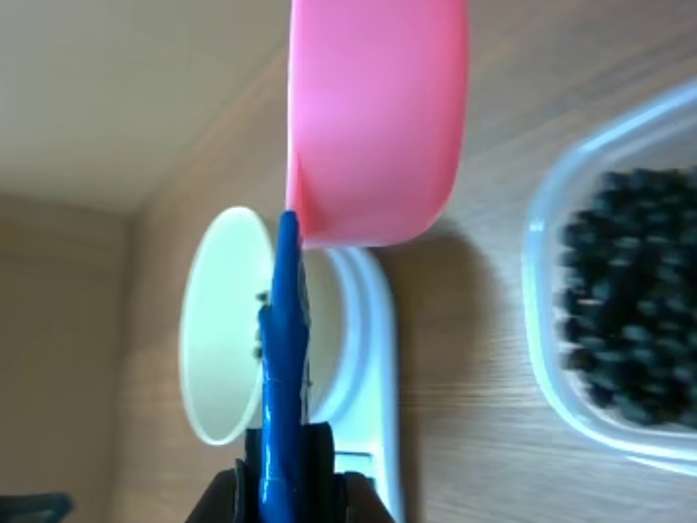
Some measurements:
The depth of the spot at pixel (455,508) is 375 mm.
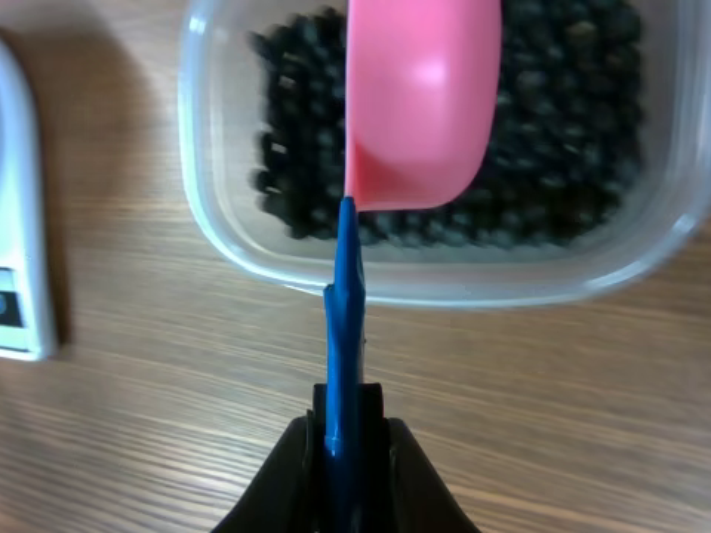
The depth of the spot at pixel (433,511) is 61 mm.
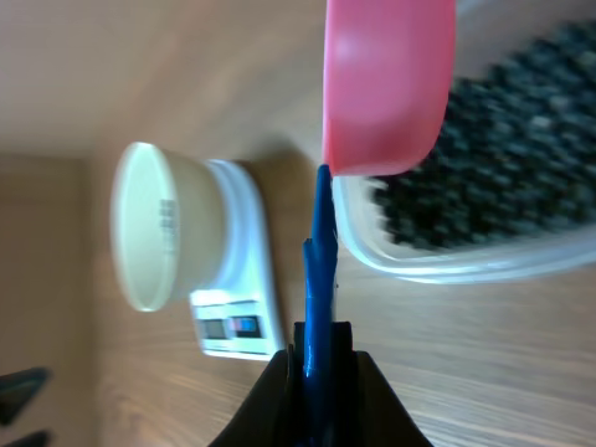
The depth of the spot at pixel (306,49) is 363 mm.
